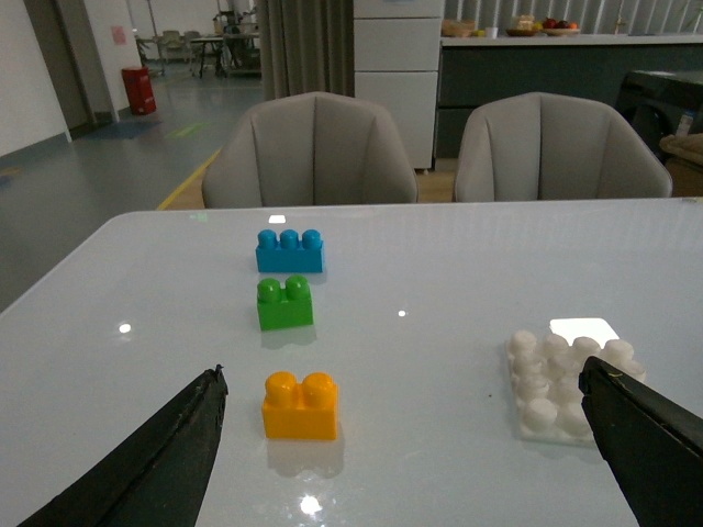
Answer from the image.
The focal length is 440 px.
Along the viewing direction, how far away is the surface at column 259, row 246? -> 0.631 m.
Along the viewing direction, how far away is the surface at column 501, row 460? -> 0.367 m.
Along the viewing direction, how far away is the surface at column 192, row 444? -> 0.083 m.
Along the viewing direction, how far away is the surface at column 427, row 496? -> 0.343 m.
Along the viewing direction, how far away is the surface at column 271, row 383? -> 0.368 m.
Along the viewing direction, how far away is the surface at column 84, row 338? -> 0.532 m.
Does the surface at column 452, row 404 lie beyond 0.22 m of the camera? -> Yes.
